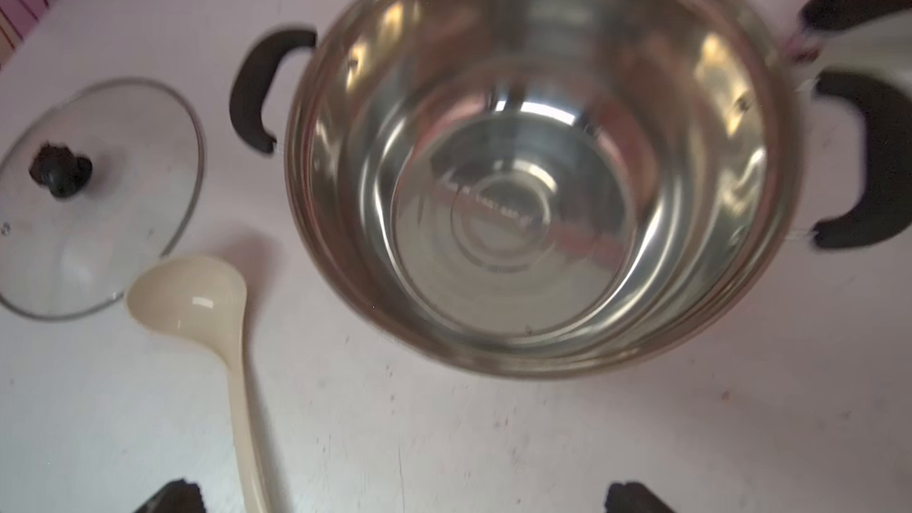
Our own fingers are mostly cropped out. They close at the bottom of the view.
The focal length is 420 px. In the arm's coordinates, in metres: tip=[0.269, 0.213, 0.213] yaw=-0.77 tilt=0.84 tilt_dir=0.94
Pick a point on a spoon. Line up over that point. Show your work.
Spoon: at (188, 296)
Going straight down, the gripper lands at: (458, 462)
Gap right in the image ≈ -0.227 m
Gap up in the image ≈ 0.119 m
Image right, in the arm's axes = (cos(yaw), sin(yaw)) = (cos(-0.77), sin(-0.77)) = (0.718, -0.696)
Image up, in the arm's axes = (-sin(yaw), cos(yaw)) = (0.696, 0.718)
Move = gap right * image right + gap up * image up = -0.227 * (0.718, -0.696) + 0.119 * (0.696, 0.718) = (-0.080, 0.243) m
Goal = tip + move = (0.269, 0.213) + (-0.080, 0.243) = (0.189, 0.456) m
Length of the move = sqrt((-0.080)^2 + 0.243^2) = 0.256 m
Lined up before moving (within 0.02 m)? 0.256 >= 0.02, so no
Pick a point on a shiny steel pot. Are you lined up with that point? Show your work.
Shiny steel pot: at (546, 133)
Going straight down, the gripper lands at: (458, 462)
Gap right in the image ≈ 0.078 m
Gap up in the image ≈ 0.228 m
Image right, in the arm's axes = (cos(yaw), sin(yaw)) = (cos(-0.77), sin(-0.77)) = (0.718, -0.696)
Image up, in the arm's axes = (-sin(yaw), cos(yaw)) = (0.696, 0.718)
Move = gap right * image right + gap up * image up = 0.078 * (0.718, -0.696) + 0.228 * (0.696, 0.718) = (0.215, 0.109) m
Goal = tip + move = (0.269, 0.213) + (0.215, 0.109) = (0.484, 0.322) m
Length of the move = sqrt(0.215^2 + 0.109^2) = 0.241 m
Lined up (within 0.02 m)? 0.241 >= 0.02, so no
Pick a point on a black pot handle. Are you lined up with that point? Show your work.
Black pot handle: at (896, 195)
Going straight down, the gripper lands at: (458, 462)
Gap right in the image ≈ 0.193 m
Gap up in the image ≈ 0.105 m
Image right, in the arm's axes = (cos(yaw), sin(yaw)) = (cos(-0.77), sin(-0.77)) = (0.718, -0.696)
Image up, in the arm's axes = (-sin(yaw), cos(yaw)) = (0.696, 0.718)
Move = gap right * image right + gap up * image up = 0.193 * (0.718, -0.696) + 0.105 * (0.696, 0.718) = (0.212, -0.059) m
Goal = tip + move = (0.269, 0.213) + (0.212, -0.059) = (0.481, 0.154) m
Length of the move = sqrt(0.212^2 + (-0.059)^2) = 0.220 m
Lined up (within 0.02 m)? 0.220 >= 0.02, so no
